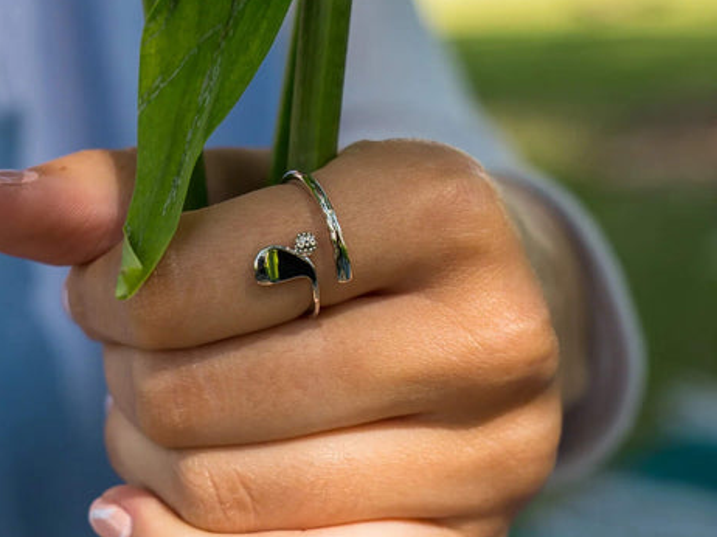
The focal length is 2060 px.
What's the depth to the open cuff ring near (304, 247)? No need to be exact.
around 11 in
